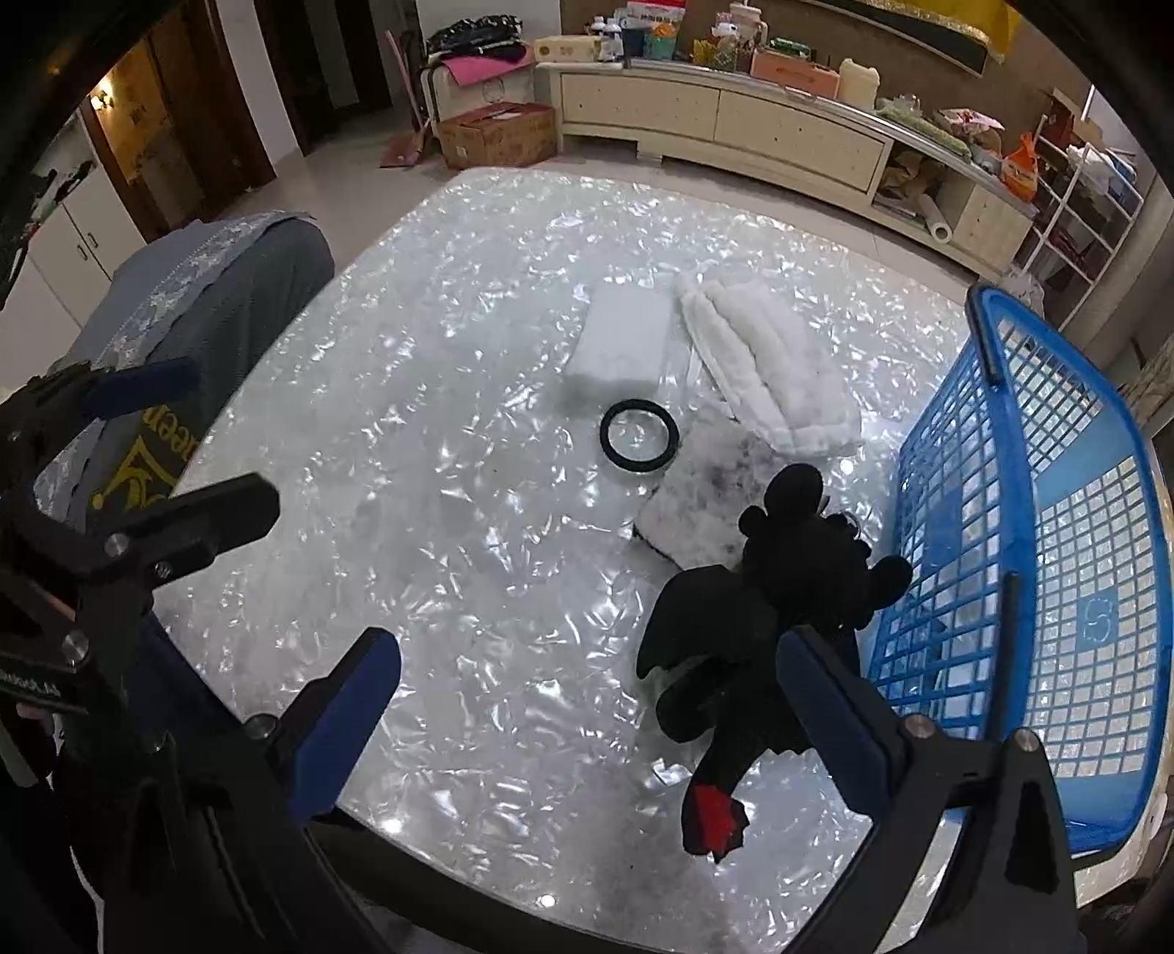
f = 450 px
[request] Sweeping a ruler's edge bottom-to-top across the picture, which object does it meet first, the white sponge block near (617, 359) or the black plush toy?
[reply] the black plush toy
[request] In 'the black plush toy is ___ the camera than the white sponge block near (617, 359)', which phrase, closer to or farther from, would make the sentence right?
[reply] closer to
